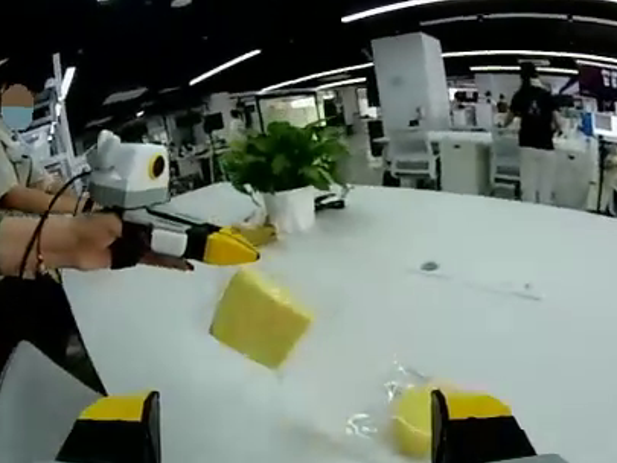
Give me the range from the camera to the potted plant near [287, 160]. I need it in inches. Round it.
32
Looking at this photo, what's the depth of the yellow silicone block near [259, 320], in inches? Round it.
12
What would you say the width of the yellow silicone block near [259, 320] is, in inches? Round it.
3
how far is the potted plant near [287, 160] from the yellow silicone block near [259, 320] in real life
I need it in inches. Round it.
24
